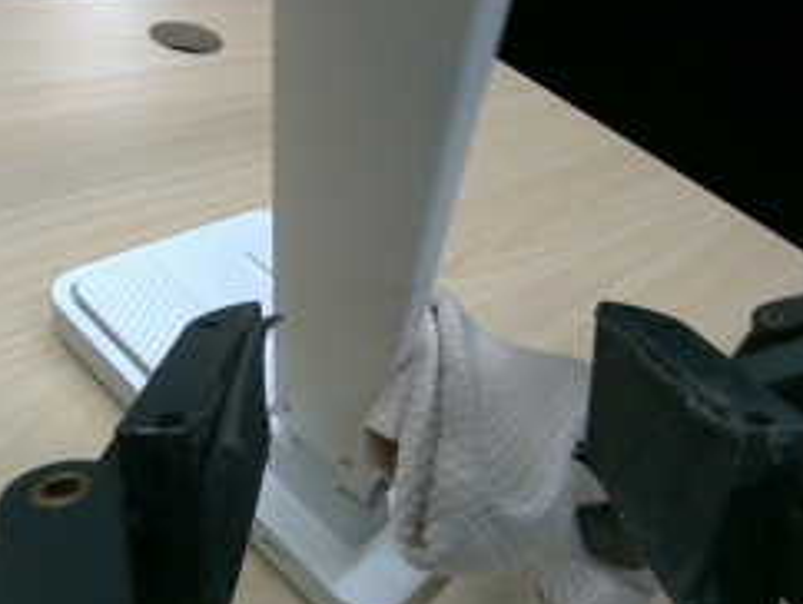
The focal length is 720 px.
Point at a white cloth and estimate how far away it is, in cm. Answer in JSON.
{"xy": [482, 406], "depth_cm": 16.0}
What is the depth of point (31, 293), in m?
0.28
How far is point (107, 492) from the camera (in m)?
0.07
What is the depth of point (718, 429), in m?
0.07
